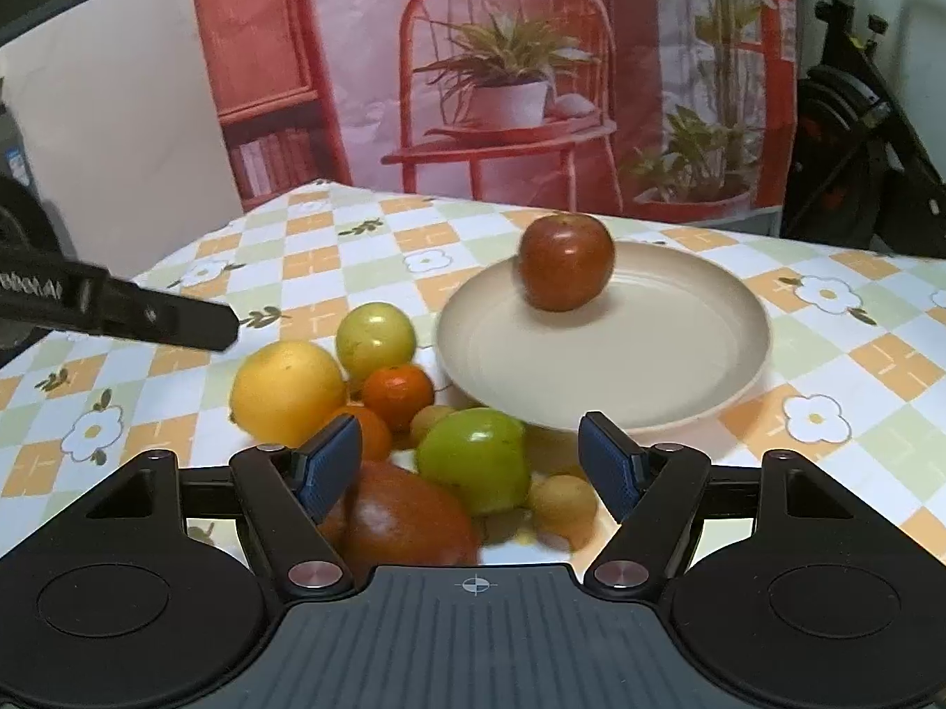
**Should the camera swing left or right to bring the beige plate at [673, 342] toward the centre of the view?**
right

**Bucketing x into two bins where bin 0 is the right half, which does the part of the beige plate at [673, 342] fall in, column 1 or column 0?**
column 0

